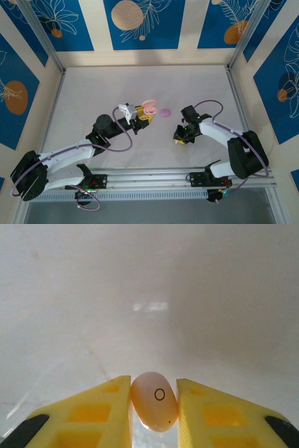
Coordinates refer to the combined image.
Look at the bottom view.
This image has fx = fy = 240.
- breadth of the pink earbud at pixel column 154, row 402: 0.6 inches
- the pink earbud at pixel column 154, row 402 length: 0.8 inches
